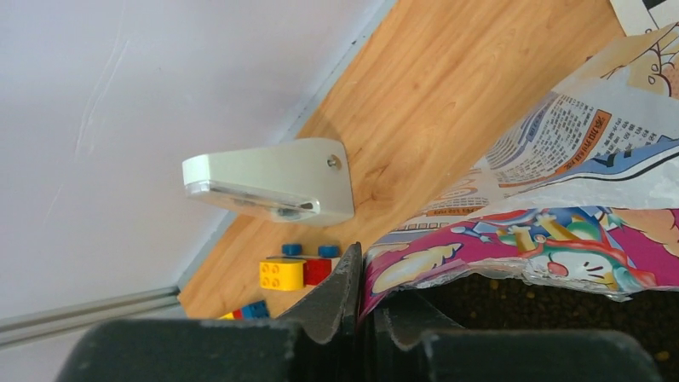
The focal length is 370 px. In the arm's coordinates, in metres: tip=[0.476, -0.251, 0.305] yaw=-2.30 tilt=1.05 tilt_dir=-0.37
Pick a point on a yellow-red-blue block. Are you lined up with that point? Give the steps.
Yellow-red-blue block: pixel (279, 270)
Where the gripper would land, going straight down: (506, 239)
Gap right in the picture ~ -0.240 m
Gap up in the picture ~ -0.041 m
Picture right, in the arm's axes = (cos(yaw), sin(yaw)) = (cos(-2.30), sin(-2.30)) = (-0.666, -0.746)
Picture up, in the arm's axes = (-sin(yaw), cos(yaw)) = (0.746, -0.666)
Move = gap right * picture right + gap up * picture up = -0.240 * (-0.666, -0.746) + (-0.041) * (0.746, -0.666) = (0.129, 0.206) m
New position = tip + move = (0.476, -0.251) + (0.129, 0.206) = (0.605, -0.045) m
Distance to move = sqrt(0.129**2 + 0.206**2) = 0.243 m
Lined up (within 0.02 m)? 0.243 >= 0.02, so no
